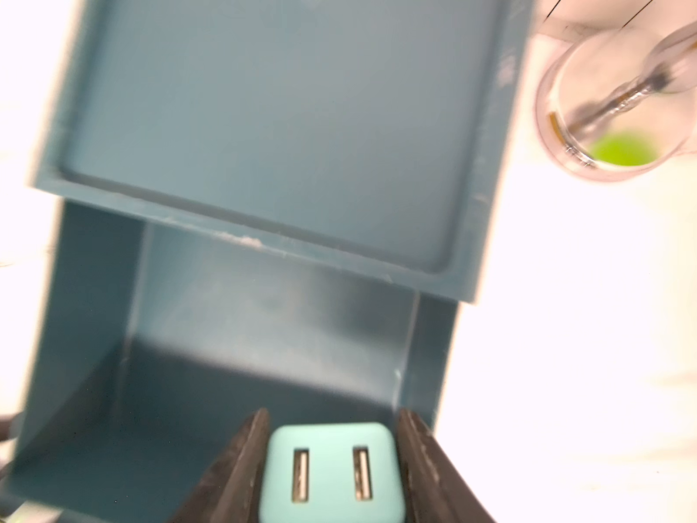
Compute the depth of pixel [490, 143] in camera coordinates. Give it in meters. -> 0.114 meters.
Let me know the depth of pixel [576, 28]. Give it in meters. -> 0.356 meters.
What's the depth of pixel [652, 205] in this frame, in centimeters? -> 34.0 centimeters.
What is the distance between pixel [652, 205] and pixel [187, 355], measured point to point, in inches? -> 18.8 inches.
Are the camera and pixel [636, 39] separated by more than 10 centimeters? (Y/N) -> Y.
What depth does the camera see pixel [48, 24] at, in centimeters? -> 35.3 centimeters.
